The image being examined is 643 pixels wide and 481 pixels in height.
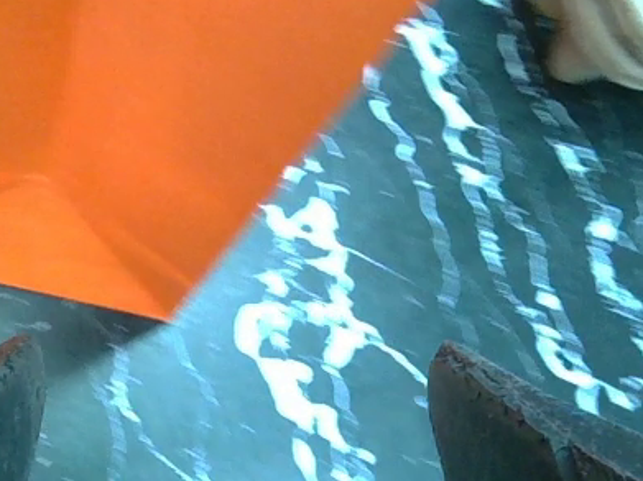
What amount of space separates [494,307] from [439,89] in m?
0.108

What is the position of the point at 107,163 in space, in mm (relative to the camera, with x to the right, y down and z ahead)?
(-68, -25, 222)

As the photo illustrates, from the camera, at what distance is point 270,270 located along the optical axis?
0.285 meters

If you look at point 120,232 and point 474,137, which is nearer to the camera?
point 120,232

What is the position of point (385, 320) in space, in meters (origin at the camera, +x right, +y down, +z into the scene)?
(0.026, 0.034, 0.302)

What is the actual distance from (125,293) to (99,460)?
0.060 m

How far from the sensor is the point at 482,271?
13.08 inches

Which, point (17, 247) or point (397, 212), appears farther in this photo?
point (397, 212)

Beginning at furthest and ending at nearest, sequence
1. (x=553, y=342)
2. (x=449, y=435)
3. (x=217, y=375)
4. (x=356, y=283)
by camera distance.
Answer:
(x=553, y=342) > (x=356, y=283) > (x=217, y=375) > (x=449, y=435)

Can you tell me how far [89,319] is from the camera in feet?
0.812

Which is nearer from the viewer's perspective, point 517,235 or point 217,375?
point 217,375

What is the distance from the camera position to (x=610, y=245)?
0.373 meters

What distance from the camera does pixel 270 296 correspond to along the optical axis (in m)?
0.282

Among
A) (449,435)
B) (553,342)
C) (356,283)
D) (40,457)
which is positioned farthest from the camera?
(553,342)

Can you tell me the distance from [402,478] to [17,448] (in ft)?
0.627

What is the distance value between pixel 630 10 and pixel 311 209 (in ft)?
0.571

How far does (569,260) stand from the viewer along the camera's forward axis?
358 mm

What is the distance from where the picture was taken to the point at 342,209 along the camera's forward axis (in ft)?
1.012

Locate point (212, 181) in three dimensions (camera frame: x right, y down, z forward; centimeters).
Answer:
(-3.2, -1.7, 20.3)

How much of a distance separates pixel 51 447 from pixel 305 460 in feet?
0.310

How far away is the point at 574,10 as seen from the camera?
363 millimetres

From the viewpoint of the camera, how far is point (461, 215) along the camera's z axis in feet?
1.103

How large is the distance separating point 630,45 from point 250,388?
9.46 inches
